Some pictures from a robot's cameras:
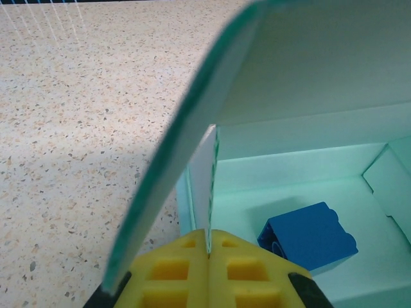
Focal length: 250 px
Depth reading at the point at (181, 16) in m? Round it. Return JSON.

{"result_m": 0.38}

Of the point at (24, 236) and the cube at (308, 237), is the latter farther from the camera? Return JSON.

{"result": false}

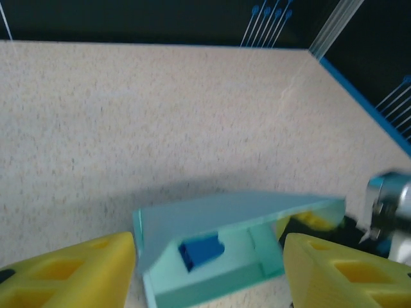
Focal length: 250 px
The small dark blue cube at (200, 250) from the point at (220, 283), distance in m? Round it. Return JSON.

{"result_m": 0.05}

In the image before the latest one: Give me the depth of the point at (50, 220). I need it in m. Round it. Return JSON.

{"result_m": 0.17}

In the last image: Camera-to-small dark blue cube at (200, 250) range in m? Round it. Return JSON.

{"result_m": 0.28}

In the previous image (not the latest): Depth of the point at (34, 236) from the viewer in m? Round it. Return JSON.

{"result_m": 0.16}

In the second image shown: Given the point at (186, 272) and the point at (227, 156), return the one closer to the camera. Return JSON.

{"result": "point at (186, 272)"}

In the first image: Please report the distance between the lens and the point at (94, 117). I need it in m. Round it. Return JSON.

{"result_m": 0.23}

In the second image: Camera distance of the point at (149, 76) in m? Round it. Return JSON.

{"result_m": 0.47}

